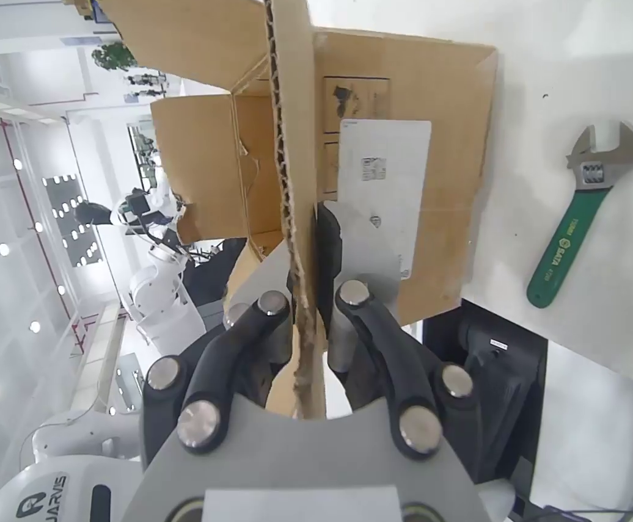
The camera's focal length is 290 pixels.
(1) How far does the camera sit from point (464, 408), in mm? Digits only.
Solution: 68
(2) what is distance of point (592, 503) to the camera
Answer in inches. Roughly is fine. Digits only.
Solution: 20
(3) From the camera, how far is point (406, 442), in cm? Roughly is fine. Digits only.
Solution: 6
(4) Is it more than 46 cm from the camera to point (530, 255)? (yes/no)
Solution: no
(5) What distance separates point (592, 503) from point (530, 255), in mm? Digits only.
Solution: 600
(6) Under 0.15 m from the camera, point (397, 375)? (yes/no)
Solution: yes
